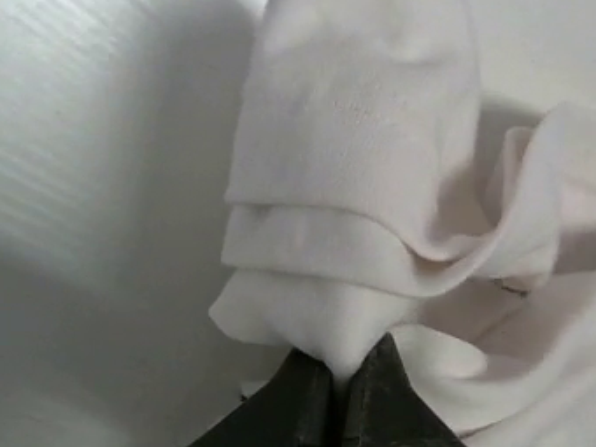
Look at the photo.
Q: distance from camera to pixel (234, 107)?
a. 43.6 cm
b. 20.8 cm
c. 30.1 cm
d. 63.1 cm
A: b.
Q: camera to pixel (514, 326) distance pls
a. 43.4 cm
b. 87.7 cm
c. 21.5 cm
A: c.
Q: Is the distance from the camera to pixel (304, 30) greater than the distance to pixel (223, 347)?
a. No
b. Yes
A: a.
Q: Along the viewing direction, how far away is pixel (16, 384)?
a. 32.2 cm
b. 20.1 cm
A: b.
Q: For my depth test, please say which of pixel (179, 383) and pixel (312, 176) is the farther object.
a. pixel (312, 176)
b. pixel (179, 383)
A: b.
